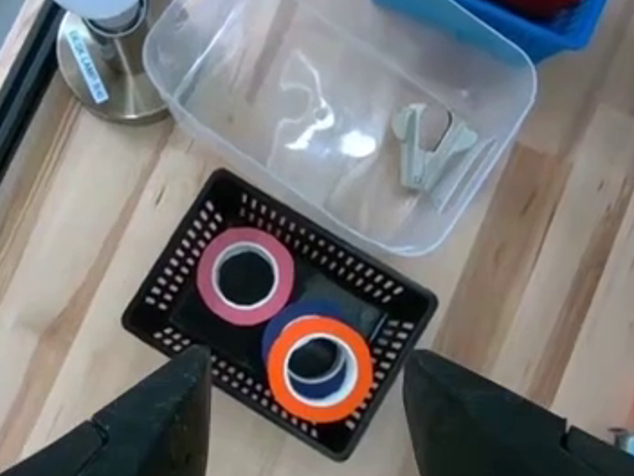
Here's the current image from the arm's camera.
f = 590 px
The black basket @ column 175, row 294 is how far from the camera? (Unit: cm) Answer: Around 37.7cm.
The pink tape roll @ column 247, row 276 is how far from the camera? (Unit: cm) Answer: Around 37.8cm.
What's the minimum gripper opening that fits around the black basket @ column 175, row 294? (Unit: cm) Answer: Somewhere near 15.5cm.
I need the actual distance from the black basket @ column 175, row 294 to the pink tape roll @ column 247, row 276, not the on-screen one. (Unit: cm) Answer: Roughly 4.8cm.
